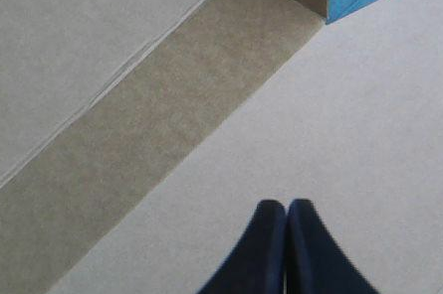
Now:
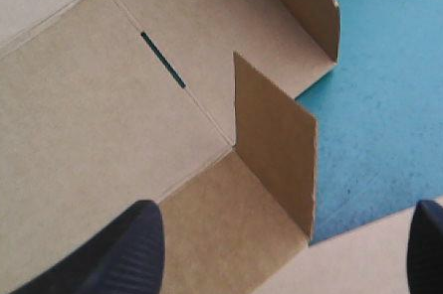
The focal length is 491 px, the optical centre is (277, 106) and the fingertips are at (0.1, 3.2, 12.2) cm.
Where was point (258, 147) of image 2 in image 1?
out of view
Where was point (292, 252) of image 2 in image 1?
[311, 32]
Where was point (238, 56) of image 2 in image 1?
out of view
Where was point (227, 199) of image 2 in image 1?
[245, 5]
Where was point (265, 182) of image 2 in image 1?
out of view
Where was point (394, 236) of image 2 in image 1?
[404, 5]
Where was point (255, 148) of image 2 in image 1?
out of view
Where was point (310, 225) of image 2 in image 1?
[325, 4]
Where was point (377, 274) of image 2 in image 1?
[391, 39]
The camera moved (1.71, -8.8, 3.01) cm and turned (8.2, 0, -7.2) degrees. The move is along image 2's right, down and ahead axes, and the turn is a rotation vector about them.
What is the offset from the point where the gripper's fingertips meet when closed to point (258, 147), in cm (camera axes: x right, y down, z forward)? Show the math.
Match in image 1: out of view, so can't triangulate
Depth by eye ≈ 32.4 cm
Right of the camera = (x - centre x) · depth / focal length = (258 - 277) · 32.4 / 491 = -1.3 cm
Down from the camera = (y - centre y) · depth / focal length = (147 - 106) · 32.4 / 491 = 2.7 cm
Offset = (right, down, depth) - fingertips = (-1.3, 2.7, 32.4) - (0.1, 3.2, 12.2) = (-1.4, -0.5, 20.2) cm
If I closed now, would that point be between the fingertips? no
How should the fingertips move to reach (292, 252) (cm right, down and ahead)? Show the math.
Match in image 1: (311, 32)
Lens distortion: small
Without the rotation = (311, 32) rotated by (-8.2, 0, 7.2) degrees = (315, 107)
Disparity in y = 107 - 252 = -145 px
Pixels from centre = 107 - 106 = 1 px
Depth = (focal length · move down - pixels from centre · move ahead) / disparity = (491 · (-8.8) - 1 · 3.01) / (-145) = (-4320.8 - 3.01) / (-145) = -4323.81 / (-145) = 29.8 cm
Right of the camera = (x - centre x) · depth / focal length = (292 - 277) · 29.8 / 491 = 0.9 cm
Down from the camera = (y - centre y) · depth / focal length = (252 - 106) · 29.8 / 491 = 8.9 cm
Offset = (right, down, depth) - fingertips = (0.9, 8.9, 29.8) - (0.1, 3.2, 12.2) = (0.8, 5.7, 17.6) cm
If I closed now, would that point be between the fingertips? no
